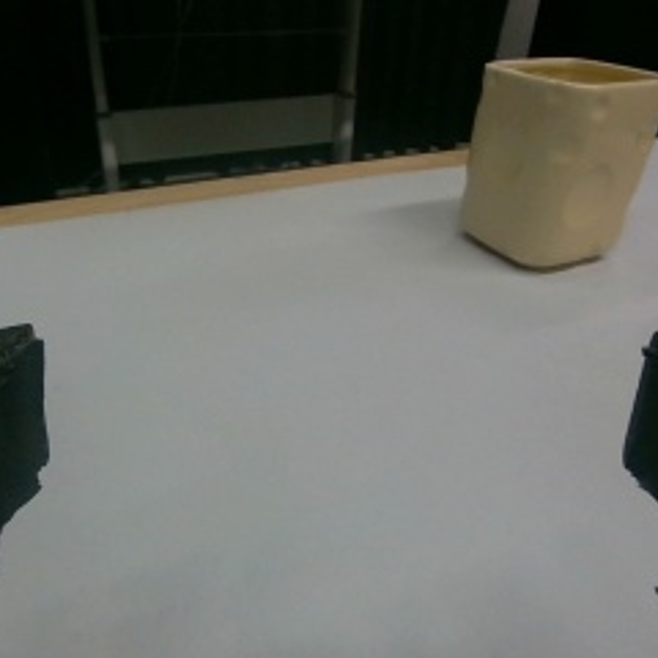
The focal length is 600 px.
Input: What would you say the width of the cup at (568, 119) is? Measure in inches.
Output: The estimated width of the cup at (568, 119) is 3.9 inches.
